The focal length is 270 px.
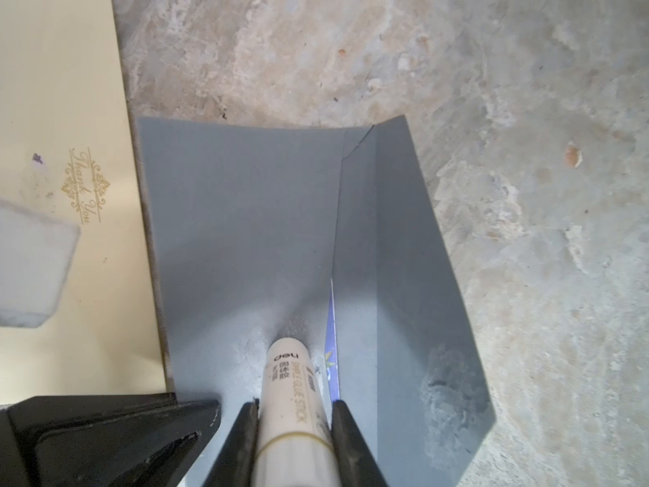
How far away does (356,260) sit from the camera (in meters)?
0.146

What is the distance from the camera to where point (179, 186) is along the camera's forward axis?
0.136 m

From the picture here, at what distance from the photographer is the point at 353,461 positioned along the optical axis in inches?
2.50

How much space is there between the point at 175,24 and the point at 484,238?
0.612 feet

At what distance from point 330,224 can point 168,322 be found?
0.326ft

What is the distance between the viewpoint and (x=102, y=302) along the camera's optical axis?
132mm

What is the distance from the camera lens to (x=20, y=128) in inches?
4.91

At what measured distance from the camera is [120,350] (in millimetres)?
135

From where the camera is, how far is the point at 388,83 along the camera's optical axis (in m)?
0.145

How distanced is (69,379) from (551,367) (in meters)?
0.269

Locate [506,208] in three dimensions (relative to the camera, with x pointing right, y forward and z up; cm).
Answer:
(9.1, 15.5, 1.6)

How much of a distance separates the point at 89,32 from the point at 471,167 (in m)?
0.200

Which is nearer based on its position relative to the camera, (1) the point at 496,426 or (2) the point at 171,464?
(2) the point at 171,464

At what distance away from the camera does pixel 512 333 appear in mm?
159

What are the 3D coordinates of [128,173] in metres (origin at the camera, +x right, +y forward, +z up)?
(-0.102, 0.132, 0.034)

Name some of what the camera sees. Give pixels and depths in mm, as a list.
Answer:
- white glue stick (290, 380): 97 mm
- marbled tabletop (544, 169): 155 mm
- grey envelope (241, 219): 140 mm

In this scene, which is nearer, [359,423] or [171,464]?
[171,464]

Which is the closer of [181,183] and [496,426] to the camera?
[181,183]
